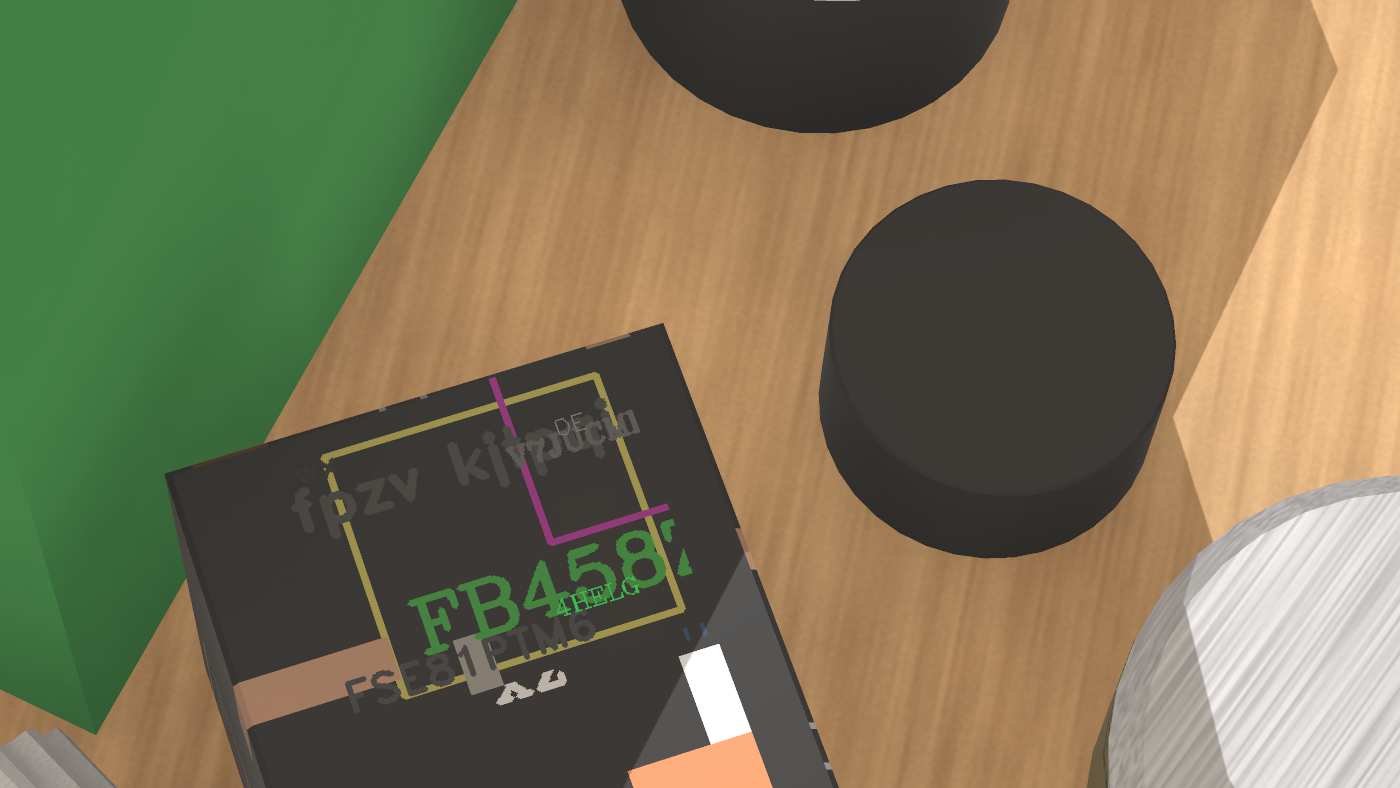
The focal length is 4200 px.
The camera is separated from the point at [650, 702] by 0.505 m.
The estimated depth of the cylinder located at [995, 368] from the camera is 0.576 m.
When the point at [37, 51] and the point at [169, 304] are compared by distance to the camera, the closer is the point at [37, 51].
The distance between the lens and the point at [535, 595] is 0.510 m.
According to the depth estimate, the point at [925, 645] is 0.585 m from the camera.
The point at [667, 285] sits 0.606 m from the camera.
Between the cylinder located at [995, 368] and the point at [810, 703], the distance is 0.053 m.
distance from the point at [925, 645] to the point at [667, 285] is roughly 0.066 m
